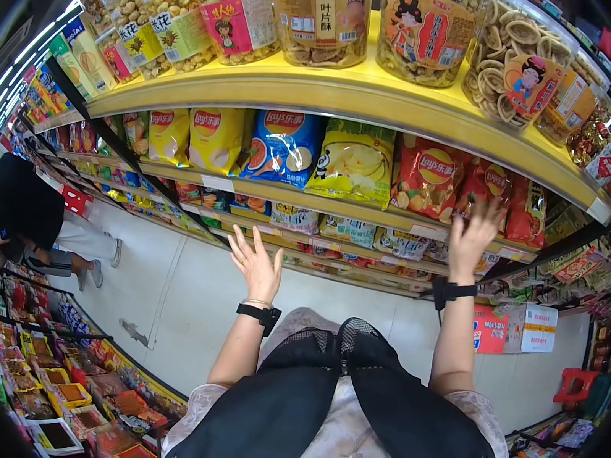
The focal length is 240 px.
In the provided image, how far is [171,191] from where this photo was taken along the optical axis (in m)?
0.782

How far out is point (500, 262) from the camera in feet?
1.938

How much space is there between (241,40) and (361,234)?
0.557 metres

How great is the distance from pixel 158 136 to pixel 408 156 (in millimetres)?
574

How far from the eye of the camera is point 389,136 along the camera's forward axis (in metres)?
0.394

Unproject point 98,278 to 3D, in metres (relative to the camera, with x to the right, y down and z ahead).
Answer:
(-1.779, 0.451, 1.395)

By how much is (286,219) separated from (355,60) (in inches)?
19.17

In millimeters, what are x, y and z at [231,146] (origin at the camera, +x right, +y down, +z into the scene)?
(-156, -173, 456)

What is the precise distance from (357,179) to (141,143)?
588 millimetres

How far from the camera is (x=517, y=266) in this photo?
1.835ft

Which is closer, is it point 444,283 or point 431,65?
point 431,65

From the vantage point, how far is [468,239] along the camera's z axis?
0.352 metres

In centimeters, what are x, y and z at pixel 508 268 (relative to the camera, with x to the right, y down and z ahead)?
(72.4, 15.2, 59.5)

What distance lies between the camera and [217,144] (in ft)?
1.447

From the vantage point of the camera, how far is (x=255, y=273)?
0.469 m

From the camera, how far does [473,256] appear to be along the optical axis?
0.353m

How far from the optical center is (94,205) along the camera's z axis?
61.56 inches

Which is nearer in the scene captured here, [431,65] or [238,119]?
[431,65]

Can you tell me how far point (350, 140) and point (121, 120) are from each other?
65.3 cm

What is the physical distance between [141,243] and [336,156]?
71.50 inches
